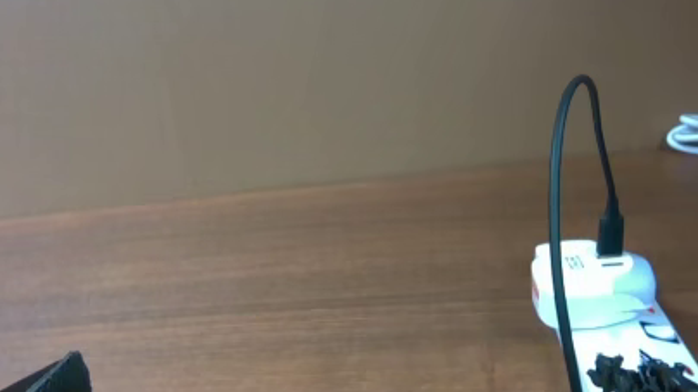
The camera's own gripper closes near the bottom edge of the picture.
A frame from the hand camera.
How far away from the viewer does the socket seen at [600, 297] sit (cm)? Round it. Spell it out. Thirty-two centimetres.
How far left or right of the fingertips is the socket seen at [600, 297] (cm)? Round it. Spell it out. Fourteen centimetres right.
